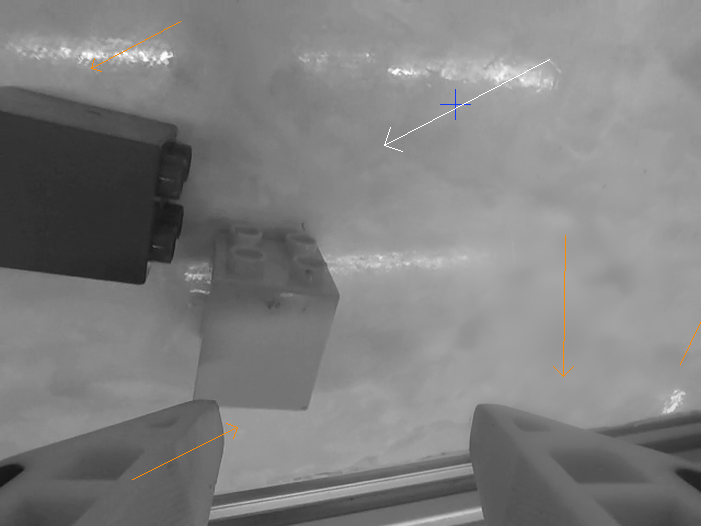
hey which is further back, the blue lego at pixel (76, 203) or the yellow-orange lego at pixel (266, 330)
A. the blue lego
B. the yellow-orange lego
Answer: B. the yellow-orange lego
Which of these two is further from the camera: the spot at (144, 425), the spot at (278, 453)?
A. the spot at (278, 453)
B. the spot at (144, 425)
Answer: A. the spot at (278, 453)
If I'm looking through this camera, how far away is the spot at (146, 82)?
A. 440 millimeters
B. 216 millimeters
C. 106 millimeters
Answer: C. 106 millimeters
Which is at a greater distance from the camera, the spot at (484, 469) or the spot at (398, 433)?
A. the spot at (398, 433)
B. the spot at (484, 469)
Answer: A. the spot at (398, 433)
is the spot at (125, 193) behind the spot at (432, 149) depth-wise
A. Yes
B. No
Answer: B. No
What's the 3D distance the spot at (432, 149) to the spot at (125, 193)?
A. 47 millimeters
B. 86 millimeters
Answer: B. 86 millimeters
